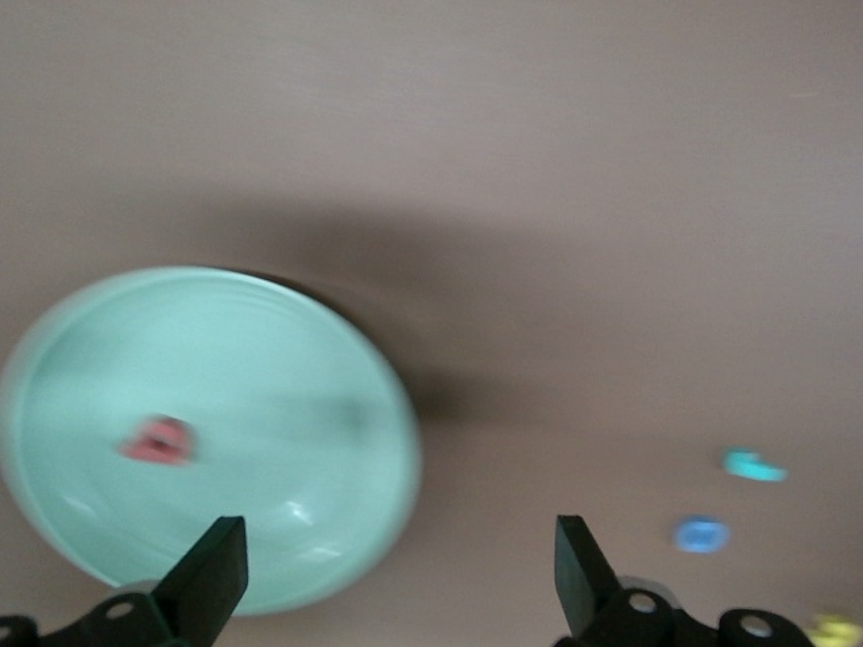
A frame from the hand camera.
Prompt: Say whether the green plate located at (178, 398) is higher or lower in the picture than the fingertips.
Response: Higher.

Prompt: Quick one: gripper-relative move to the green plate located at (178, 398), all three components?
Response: 0.127 m left, 0.015 m up, 0.115 m forward.

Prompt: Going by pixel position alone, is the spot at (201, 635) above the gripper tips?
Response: No.

